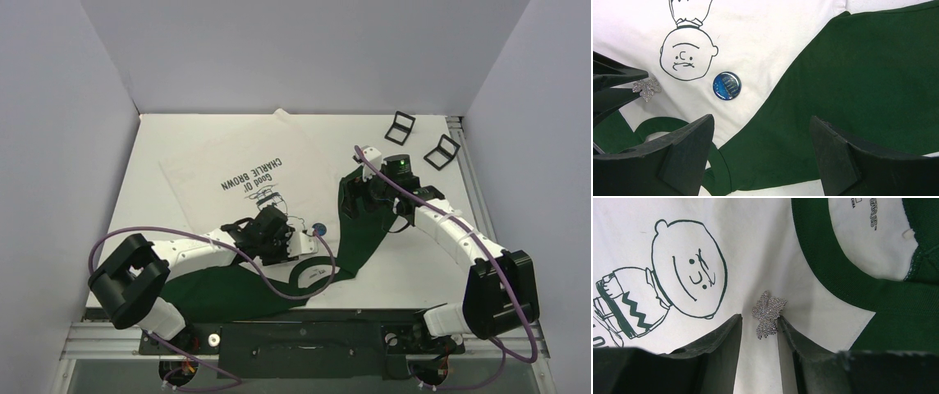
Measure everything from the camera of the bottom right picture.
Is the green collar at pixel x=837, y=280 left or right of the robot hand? right
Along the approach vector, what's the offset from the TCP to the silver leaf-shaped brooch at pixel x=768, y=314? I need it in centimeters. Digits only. 1.0
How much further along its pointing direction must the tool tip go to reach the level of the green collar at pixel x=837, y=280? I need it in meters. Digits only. 0.018
